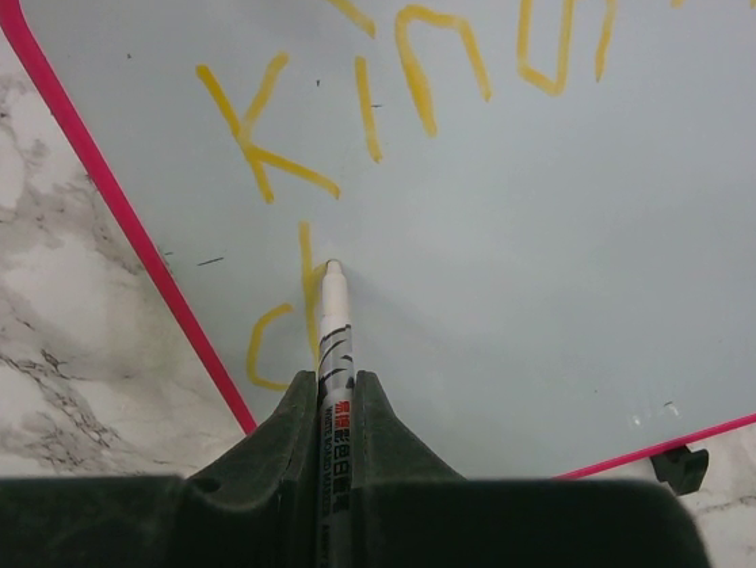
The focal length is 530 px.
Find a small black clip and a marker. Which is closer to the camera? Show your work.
Small black clip: pixel (680, 468), depth ≈ 26.2 cm
Marker: pixel (338, 503), depth ≈ 10.2 cm
Compare the depths: 10.2 < 26.2
Closer: marker
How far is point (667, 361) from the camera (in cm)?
23.6
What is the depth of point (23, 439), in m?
0.313
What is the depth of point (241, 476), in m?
0.082
